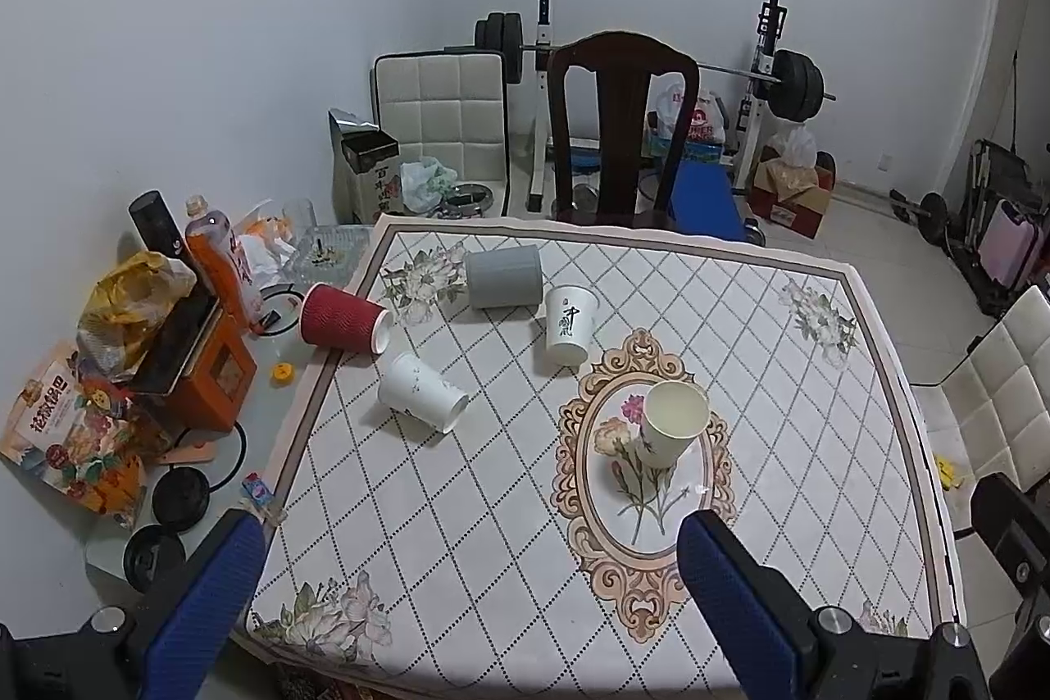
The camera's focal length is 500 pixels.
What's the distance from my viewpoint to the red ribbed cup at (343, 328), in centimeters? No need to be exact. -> 65
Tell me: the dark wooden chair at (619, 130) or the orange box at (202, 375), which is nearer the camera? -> orange box
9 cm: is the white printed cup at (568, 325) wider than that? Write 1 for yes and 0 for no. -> 0
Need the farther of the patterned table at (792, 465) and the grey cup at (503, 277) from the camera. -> grey cup
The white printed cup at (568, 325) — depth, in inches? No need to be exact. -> 25
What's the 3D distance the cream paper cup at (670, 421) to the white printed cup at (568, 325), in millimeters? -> 191
